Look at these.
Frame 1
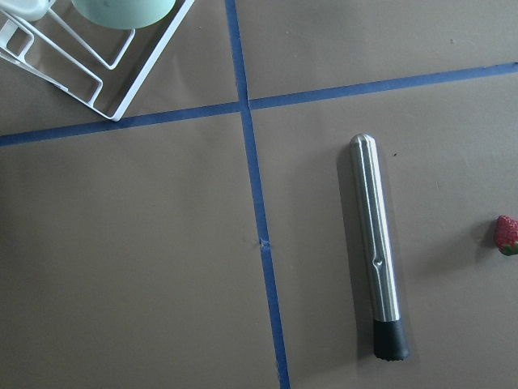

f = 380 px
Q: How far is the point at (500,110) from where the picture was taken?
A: Somewhere near 36.1 centimetres.
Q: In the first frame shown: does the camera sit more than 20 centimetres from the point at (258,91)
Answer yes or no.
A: Yes
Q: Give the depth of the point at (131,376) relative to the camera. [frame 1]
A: The point at (131,376) sits about 36.1 centimetres away.
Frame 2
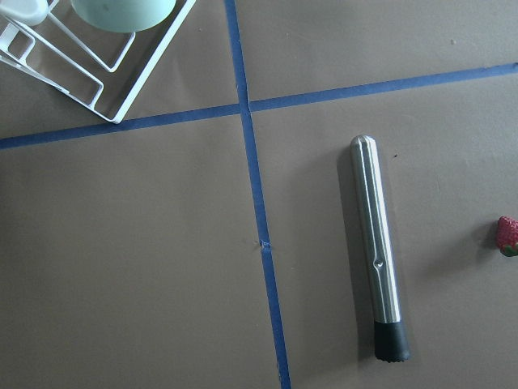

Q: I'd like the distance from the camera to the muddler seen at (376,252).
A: It's roughly 34.5 centimetres from the lens.
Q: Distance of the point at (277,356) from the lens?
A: The camera is 36.3 centimetres from the point at (277,356).
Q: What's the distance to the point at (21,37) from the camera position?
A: About 35.5 centimetres.
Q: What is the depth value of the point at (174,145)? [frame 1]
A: It's about 35.9 centimetres away.
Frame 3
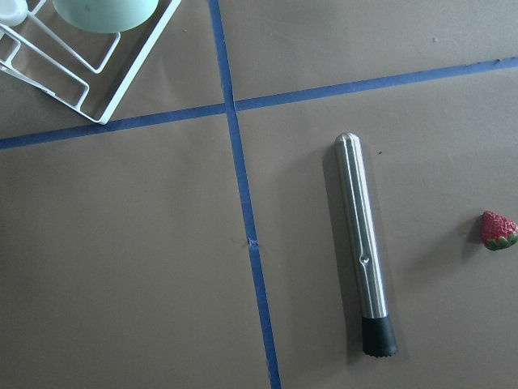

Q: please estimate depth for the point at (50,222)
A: Around 36.1 centimetres.
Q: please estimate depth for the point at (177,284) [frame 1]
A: The camera is 36.1 centimetres from the point at (177,284).
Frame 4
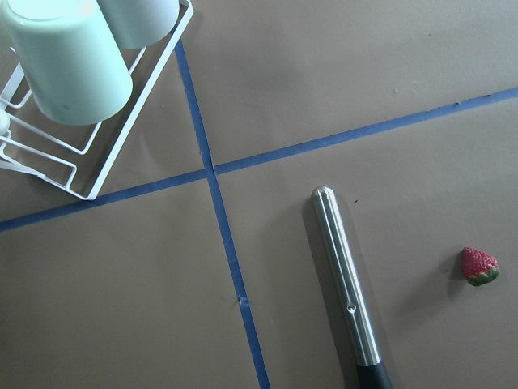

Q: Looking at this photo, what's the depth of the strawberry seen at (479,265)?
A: Around 35.1 centimetres.
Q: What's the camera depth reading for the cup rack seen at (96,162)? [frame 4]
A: Roughly 38.3 centimetres.
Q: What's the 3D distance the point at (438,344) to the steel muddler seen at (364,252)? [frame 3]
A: Straight line: 12.3 centimetres.
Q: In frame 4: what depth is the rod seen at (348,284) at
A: Roughly 35.8 centimetres from the viewpoint.
